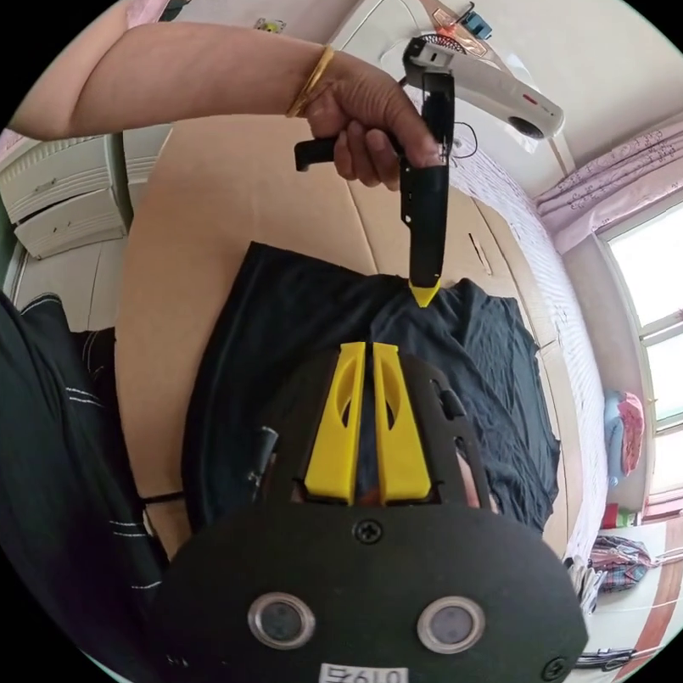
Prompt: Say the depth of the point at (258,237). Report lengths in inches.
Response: Its depth is about 10.6 in.

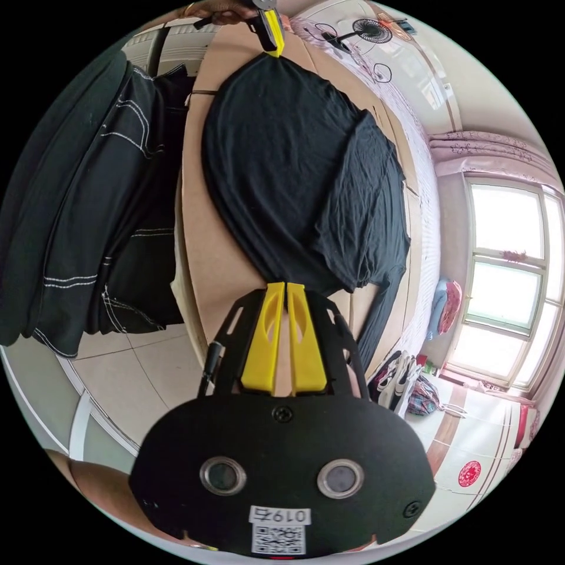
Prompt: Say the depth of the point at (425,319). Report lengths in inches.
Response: Its depth is about 59.8 in.

